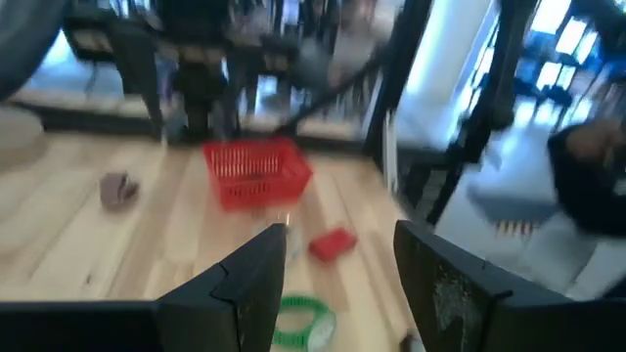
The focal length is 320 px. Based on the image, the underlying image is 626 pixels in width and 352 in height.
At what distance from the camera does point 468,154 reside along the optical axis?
28.78 inches

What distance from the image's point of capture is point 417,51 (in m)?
0.574

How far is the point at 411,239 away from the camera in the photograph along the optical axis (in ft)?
0.300

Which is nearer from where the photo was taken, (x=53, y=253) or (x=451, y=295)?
(x=451, y=295)

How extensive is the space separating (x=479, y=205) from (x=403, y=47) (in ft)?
6.702

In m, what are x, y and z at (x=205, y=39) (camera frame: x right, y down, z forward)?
(-0.091, -0.116, 0.262)

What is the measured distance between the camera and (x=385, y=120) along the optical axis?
0.636 meters

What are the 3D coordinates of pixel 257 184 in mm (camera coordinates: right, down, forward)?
(-82, 7, 454)

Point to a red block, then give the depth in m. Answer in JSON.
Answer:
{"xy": [333, 242], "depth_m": 0.423}

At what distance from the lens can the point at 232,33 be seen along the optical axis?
0.265 metres

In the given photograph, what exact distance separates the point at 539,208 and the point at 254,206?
8.680 ft

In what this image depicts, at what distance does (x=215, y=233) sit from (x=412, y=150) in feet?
1.624

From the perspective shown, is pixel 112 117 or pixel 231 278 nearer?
pixel 231 278

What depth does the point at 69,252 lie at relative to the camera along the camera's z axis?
35.1cm

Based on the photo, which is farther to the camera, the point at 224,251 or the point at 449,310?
the point at 224,251

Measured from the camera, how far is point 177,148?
58.5 cm

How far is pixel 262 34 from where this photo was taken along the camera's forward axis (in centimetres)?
27.1

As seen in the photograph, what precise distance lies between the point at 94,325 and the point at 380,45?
619 mm
